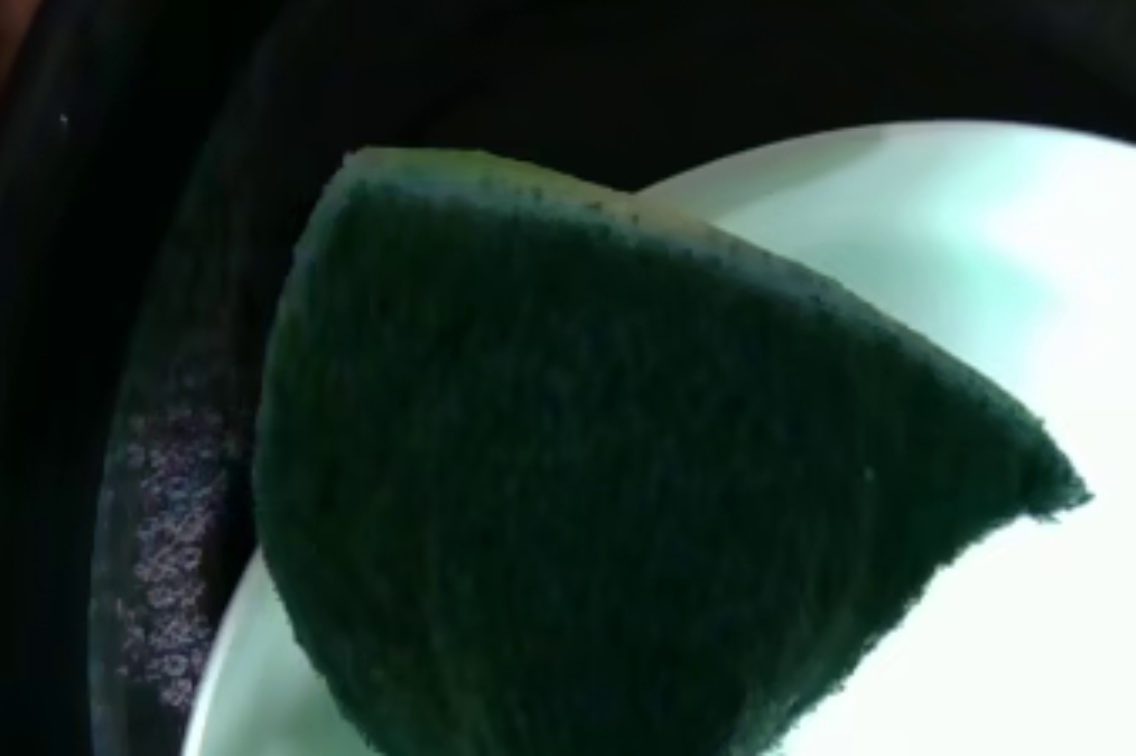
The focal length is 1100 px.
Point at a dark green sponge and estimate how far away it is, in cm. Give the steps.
Pixel: (586, 576)
Edges: (326, 680), (792, 263)
Size in pixels = √((792 - 326)² + (680 - 263)²) = 625 px
True size ≈ 4.9 cm
Distance = focal length × true size / size in pixels = 1100 × 4.9 / 625 = 8.6 cm
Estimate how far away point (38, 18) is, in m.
0.11
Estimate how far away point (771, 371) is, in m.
0.08
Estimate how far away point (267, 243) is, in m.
0.13
